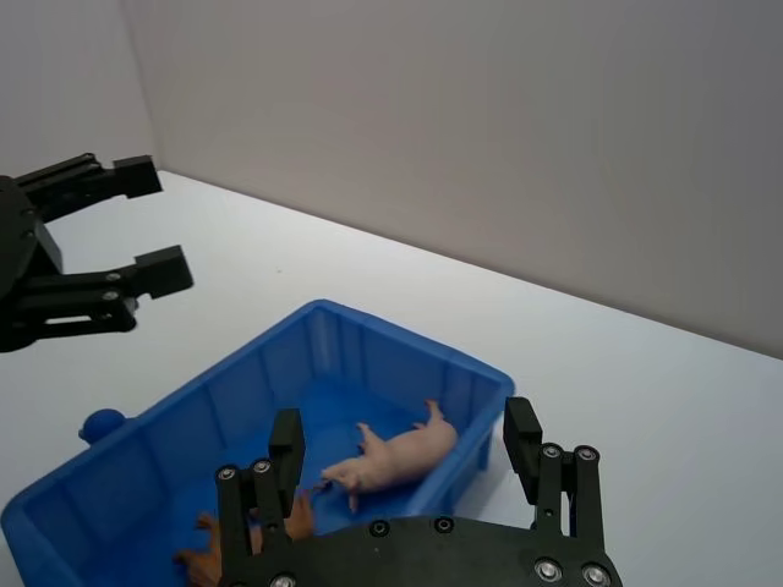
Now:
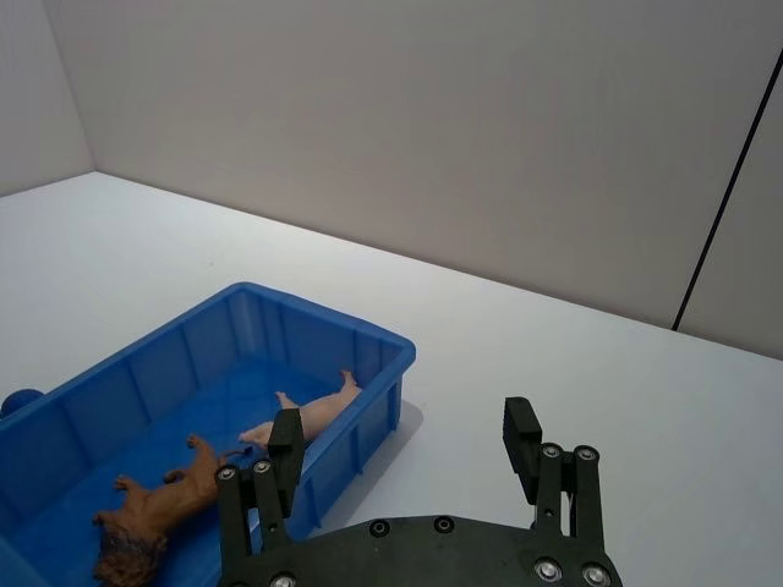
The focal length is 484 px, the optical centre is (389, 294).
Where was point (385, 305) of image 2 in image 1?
[465, 322]
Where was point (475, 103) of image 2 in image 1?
[572, 105]
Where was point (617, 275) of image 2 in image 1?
[730, 299]
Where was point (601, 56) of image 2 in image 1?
[733, 51]
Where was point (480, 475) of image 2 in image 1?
hidden
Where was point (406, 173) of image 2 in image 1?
[489, 180]
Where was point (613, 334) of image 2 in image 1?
[725, 366]
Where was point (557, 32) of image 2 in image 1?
[678, 25]
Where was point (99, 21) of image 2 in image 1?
[174, 23]
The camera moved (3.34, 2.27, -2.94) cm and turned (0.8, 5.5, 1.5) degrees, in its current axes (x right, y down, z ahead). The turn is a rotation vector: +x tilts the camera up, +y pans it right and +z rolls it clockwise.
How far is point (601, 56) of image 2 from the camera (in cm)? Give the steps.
Same point in image 1: (733, 51)
Lens distortion: small
With the camera's turn undone = (733, 51) rotated by (-0.8, -5.5, -1.5) degrees = (660, 66)
Shift in x = 660 - 601 = 59 px
Pixels from centre = 660 - 389 = 271 px
Depth = (focal length · move right - pixels from centre · move ahead) / shift = (484 · 3.34 - 271 · (-2.94)) / 59 = (1616.56 - (-796.74)) / 59 = 2413.3 / 59 = 40.9 cm
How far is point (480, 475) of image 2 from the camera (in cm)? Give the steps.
Same point in image 1: hidden, so can't triangulate
Estimated depth ≈ 33.9 cm
